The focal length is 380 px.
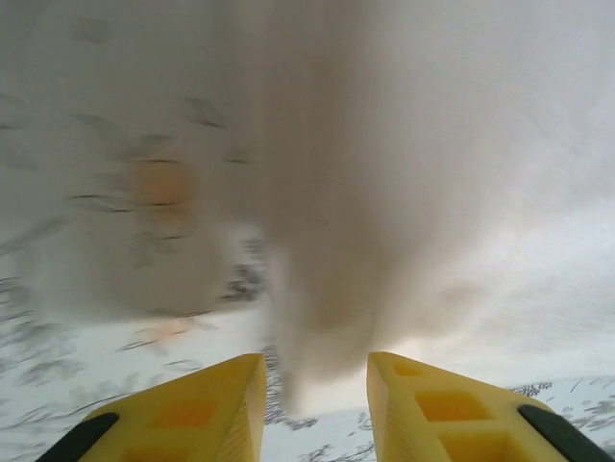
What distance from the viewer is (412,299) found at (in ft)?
0.399

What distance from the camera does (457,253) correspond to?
114 mm

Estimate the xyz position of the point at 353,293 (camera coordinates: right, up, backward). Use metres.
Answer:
(0.013, -0.019, -0.113)

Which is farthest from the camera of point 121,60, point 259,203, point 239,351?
point 239,351

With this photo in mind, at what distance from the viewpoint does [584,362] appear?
0.554ft

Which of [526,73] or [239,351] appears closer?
[526,73]

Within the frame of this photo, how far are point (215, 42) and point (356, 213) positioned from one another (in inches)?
1.98

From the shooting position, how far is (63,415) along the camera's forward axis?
11.5cm

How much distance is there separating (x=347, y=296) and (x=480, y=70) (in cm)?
6.9

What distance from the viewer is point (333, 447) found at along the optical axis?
0.161m

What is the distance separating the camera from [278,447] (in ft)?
0.497

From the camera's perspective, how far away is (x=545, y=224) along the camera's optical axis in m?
0.115

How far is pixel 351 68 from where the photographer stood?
76mm

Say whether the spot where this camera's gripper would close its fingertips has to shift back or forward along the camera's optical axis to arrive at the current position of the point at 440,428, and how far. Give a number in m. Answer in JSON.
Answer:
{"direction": "back", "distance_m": 0.036}

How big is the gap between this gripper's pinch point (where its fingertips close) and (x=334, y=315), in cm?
2.5

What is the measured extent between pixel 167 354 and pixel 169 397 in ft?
0.142

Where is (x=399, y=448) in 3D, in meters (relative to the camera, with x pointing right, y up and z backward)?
(0.015, -0.038, -0.065)

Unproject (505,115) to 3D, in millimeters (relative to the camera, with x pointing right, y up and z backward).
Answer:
(47, 28, -89)

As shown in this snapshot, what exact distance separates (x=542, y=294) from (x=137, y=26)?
14.7cm

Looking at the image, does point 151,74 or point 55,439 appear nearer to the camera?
point 151,74

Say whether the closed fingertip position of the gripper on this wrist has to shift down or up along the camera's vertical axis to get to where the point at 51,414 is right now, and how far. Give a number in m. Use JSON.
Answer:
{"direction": "down", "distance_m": 0.022}

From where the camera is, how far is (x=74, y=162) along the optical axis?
75mm

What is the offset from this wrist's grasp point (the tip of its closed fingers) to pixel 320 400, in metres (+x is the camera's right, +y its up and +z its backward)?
(0.002, -0.030, -0.048)

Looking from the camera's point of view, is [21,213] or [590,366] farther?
[590,366]

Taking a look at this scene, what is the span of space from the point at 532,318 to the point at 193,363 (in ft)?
0.410

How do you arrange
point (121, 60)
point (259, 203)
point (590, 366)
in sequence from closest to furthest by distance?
point (121, 60) → point (259, 203) → point (590, 366)

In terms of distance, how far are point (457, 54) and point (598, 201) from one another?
0.234 ft
